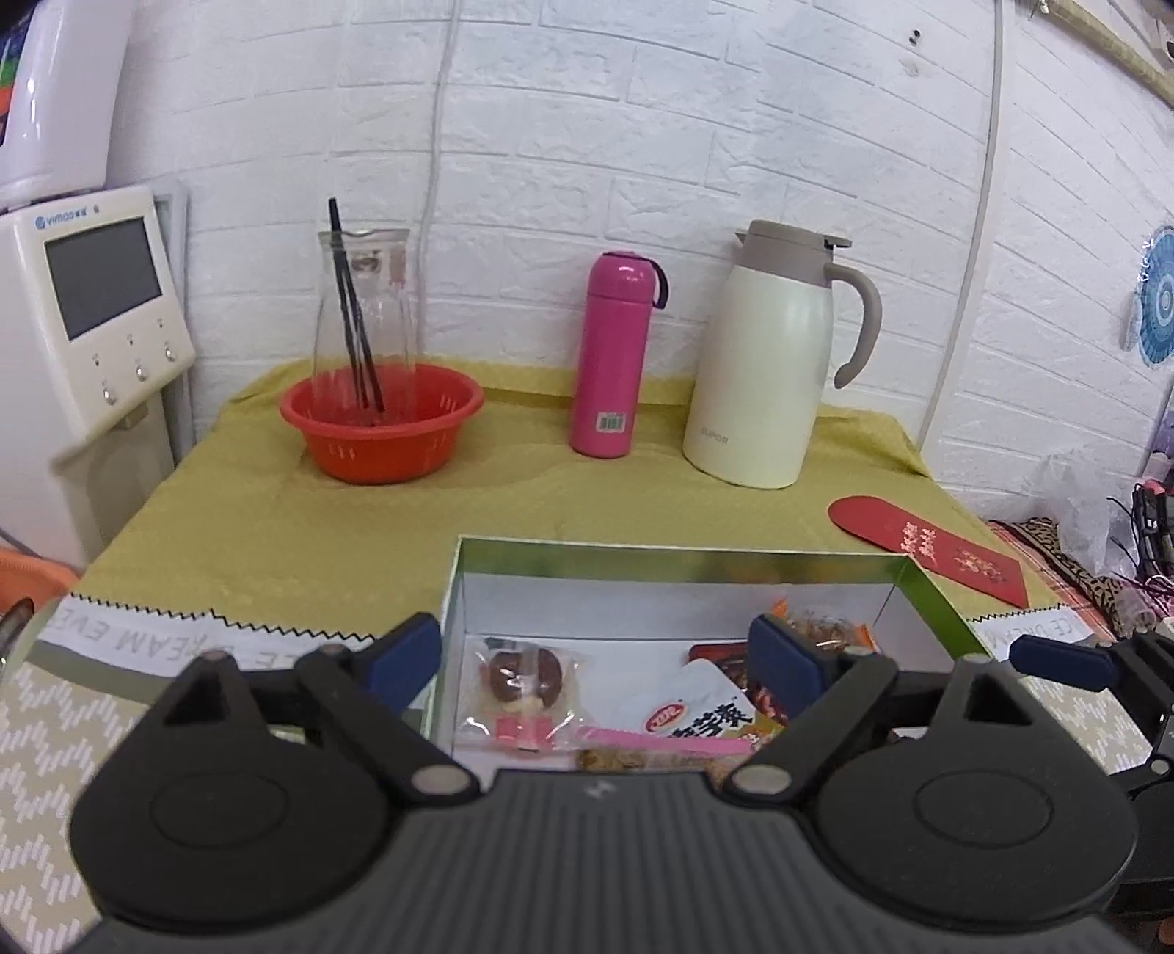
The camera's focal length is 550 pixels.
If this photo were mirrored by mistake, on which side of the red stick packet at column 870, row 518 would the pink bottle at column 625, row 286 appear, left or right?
Right

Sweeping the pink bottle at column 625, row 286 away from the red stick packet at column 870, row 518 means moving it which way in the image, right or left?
Left

